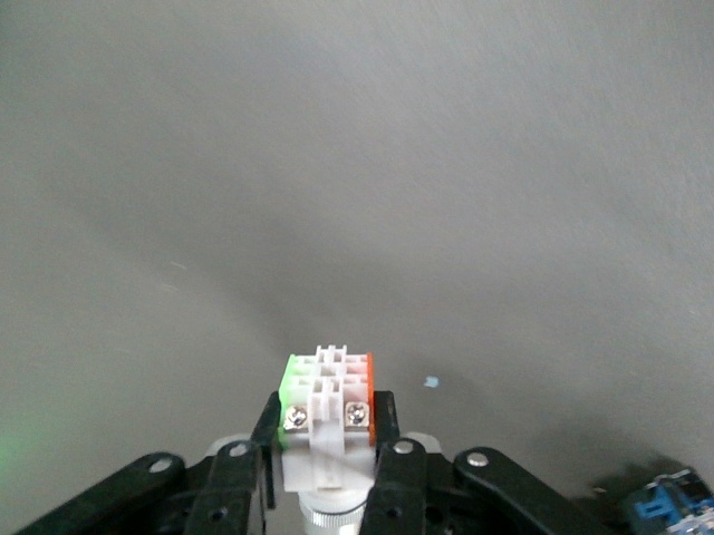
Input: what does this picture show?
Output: a black gripper with a white, green and orange blocky part between its arms, in front of a plain grey surface.
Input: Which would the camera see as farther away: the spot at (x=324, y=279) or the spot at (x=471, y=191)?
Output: The spot at (x=324, y=279) is farther.
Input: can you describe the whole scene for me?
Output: black gripper arms with silver screws reach in from the bottom, around a white blocky part with a green side, an orange side and two metal screws. behind them is a mostly bare grey surface with a soft shadow and a tiny light blue speck. part of a blue and black object shows in the bottom right corner.
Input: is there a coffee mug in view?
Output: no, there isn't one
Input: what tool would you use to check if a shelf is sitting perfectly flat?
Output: a spirit level
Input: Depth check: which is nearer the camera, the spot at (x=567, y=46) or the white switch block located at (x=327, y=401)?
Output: The white switch block located at (x=327, y=401), by the look of it.
